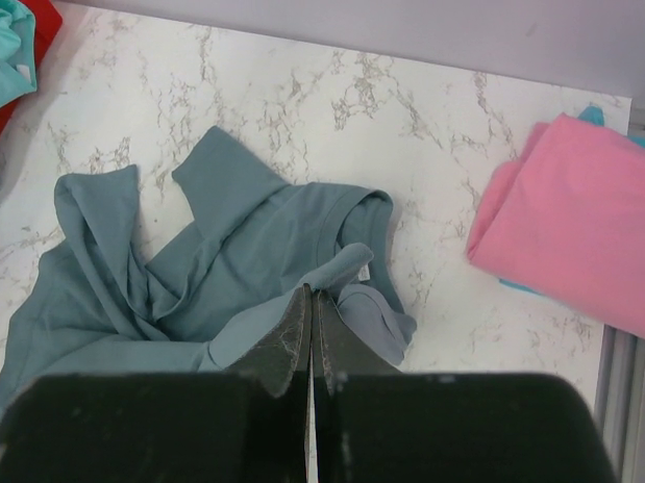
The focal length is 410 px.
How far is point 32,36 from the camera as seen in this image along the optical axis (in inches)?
23.64

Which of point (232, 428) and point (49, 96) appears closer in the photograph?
point (232, 428)

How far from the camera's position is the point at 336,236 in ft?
1.626

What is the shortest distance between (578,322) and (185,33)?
27.26 inches

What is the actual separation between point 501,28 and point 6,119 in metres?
0.731

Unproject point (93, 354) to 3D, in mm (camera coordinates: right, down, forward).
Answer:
(-269, 133, 471)

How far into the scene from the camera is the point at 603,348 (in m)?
0.454

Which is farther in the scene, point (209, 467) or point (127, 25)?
point (127, 25)

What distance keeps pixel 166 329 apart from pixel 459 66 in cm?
53.1

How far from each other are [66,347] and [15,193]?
0.859 ft

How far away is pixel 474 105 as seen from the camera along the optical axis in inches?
21.97

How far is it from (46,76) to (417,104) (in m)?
0.593

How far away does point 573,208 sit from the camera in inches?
17.53

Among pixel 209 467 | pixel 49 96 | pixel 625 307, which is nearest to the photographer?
pixel 209 467

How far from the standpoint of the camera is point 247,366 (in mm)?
80

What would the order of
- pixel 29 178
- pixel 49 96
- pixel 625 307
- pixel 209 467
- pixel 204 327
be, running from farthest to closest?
1. pixel 49 96
2. pixel 29 178
3. pixel 204 327
4. pixel 625 307
5. pixel 209 467

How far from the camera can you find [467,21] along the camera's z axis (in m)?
0.505

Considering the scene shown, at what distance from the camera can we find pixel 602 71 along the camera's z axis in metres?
0.513

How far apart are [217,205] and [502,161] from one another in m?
0.376

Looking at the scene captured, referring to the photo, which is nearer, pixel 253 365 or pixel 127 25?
pixel 253 365

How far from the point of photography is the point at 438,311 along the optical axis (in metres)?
0.481

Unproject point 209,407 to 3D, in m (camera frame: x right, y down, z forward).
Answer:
(-0.009, 0.013, 0.032)

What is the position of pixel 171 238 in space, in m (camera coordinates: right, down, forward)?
(-0.203, -0.004, 0.545)
